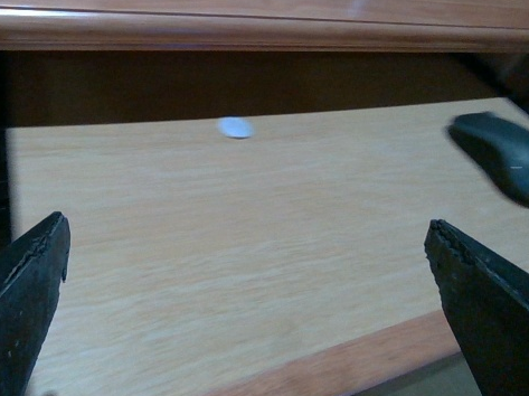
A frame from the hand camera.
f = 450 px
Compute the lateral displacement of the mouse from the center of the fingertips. 23.7 cm to the right
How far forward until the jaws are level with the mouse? 21.4 cm
